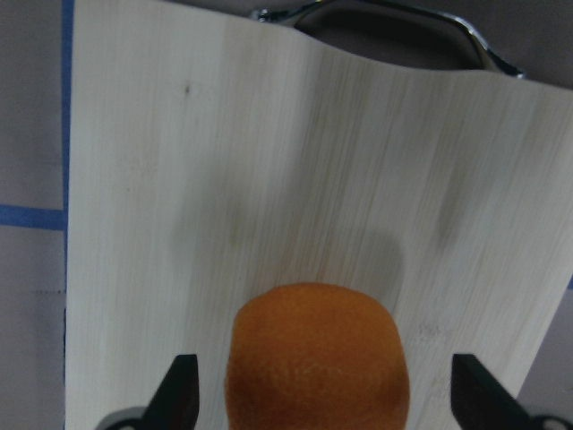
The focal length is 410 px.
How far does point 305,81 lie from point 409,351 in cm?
13.8

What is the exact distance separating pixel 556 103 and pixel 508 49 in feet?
0.10

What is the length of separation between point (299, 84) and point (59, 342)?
16.2 centimetres

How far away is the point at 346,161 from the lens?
0.540 feet

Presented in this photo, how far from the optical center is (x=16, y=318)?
18.8 centimetres

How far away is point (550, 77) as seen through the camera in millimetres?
168

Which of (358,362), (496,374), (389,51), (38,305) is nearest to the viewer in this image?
(358,362)

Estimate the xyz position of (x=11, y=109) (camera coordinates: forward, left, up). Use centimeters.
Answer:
(15.5, 10.5, 3.9)

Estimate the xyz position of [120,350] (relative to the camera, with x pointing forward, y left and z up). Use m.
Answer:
(0.187, 0.077, -0.062)

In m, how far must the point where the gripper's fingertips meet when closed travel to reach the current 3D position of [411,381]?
0.08

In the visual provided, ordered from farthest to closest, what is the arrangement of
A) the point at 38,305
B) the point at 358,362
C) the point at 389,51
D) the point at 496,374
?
1. the point at 496,374
2. the point at 38,305
3. the point at 389,51
4. the point at 358,362

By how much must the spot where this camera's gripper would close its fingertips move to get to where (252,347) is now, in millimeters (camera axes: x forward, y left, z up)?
(-17, 25, 12)

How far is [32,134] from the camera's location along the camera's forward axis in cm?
15.9

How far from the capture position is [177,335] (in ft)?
0.61

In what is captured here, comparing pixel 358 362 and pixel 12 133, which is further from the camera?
pixel 12 133

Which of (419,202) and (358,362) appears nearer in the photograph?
(358,362)

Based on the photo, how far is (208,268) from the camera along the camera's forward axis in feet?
0.58

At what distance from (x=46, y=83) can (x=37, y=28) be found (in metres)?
0.02

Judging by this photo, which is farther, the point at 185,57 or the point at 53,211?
the point at 53,211

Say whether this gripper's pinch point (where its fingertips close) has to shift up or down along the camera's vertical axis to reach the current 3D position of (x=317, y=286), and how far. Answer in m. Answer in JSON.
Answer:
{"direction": "up", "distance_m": 0.029}

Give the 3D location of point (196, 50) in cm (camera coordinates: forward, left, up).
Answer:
(14.5, 3.3, 5.7)

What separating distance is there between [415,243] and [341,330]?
6.0 centimetres

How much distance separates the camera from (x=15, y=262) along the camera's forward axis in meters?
0.18

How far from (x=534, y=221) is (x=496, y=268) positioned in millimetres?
26

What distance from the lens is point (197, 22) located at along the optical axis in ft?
0.47

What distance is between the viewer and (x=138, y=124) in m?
0.15

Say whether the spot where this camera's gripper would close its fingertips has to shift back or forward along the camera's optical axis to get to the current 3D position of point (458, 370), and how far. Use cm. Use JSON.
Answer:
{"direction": "back", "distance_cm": 2.3}
